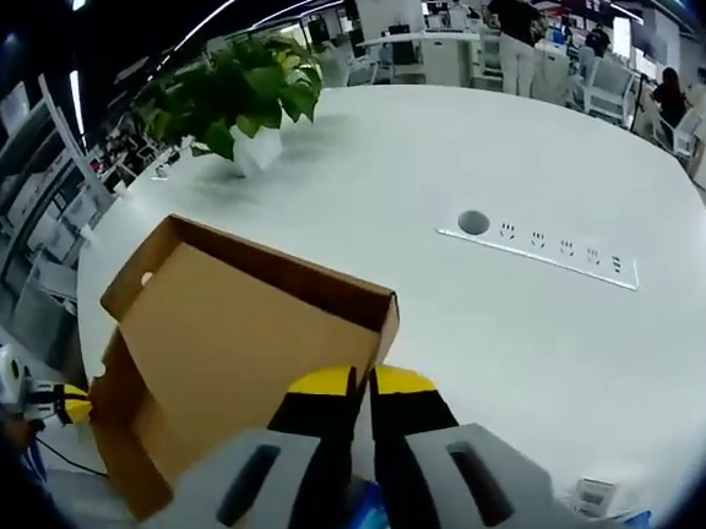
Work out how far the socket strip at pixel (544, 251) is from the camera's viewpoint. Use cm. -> I'd estimate 24.3 centimetres.
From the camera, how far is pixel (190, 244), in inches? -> I'd estimate 10.5 inches.
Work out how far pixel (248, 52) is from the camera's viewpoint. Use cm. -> That's 31.0 centimetres.
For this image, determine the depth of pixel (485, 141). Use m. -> Its depth is about 0.395 metres.
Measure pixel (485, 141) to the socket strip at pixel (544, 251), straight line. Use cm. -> 26.4 centimetres or so.
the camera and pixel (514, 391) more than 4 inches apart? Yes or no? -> yes
